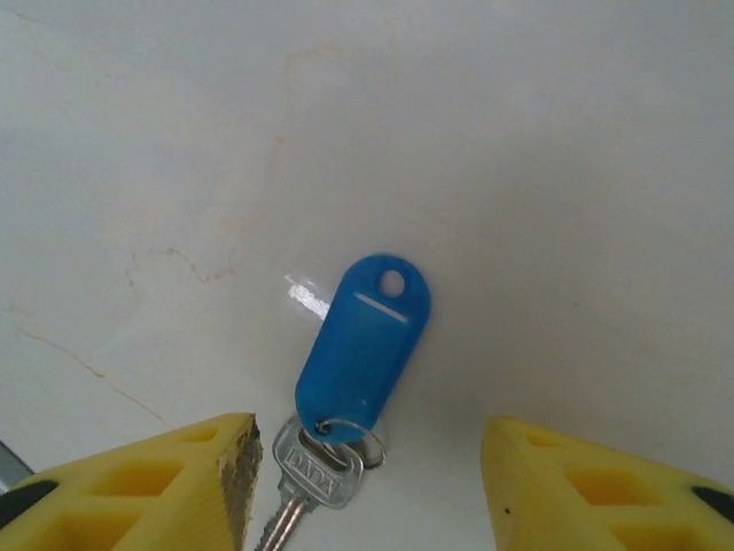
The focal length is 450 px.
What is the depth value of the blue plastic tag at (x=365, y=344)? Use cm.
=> 10.0
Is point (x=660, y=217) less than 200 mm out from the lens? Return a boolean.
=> True
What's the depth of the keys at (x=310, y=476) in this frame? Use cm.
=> 11.6
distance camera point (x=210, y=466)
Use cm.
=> 7.0
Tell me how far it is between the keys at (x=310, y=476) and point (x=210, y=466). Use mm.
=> 53
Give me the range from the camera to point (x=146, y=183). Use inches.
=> 4.7
